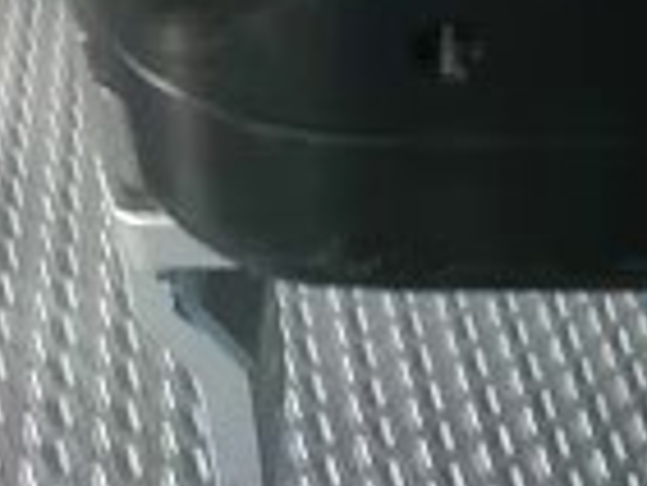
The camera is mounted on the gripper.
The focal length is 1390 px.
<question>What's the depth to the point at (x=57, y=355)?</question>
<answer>about 0.45 m</answer>
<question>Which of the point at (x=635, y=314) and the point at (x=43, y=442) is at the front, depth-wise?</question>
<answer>the point at (x=43, y=442)</answer>
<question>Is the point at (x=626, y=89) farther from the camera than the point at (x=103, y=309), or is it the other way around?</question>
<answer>the point at (x=103, y=309)</answer>
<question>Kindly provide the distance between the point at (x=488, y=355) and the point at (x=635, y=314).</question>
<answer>about 0.07 m</answer>
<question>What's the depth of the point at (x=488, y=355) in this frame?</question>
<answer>about 0.49 m</answer>
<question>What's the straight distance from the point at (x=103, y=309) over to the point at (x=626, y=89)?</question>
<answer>about 0.39 m</answer>
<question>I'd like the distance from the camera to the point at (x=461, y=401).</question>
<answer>about 0.46 m</answer>
